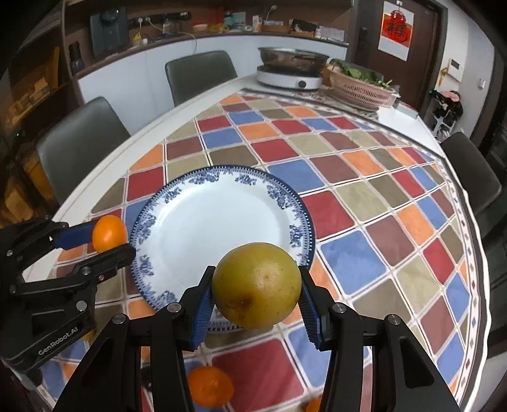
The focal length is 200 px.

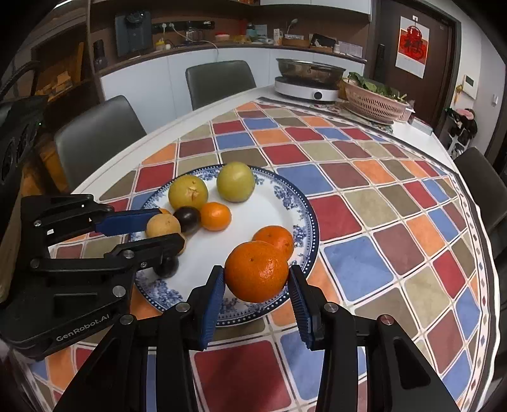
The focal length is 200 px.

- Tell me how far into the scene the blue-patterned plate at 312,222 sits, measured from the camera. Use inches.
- 8.1 in
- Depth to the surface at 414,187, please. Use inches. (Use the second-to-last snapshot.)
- 11.2 in
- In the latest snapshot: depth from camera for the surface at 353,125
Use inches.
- 17.6 in
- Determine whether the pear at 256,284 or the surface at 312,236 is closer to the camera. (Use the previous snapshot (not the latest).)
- the pear at 256,284
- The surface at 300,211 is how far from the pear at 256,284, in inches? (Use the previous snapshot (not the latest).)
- 6.4 in
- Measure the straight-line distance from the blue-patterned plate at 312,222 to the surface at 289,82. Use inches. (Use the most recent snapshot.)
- 23.5 in
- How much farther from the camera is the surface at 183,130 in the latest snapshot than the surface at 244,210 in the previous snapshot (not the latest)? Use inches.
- 6.6 in
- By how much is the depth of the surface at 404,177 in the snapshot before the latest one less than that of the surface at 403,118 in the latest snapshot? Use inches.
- 10.6 in
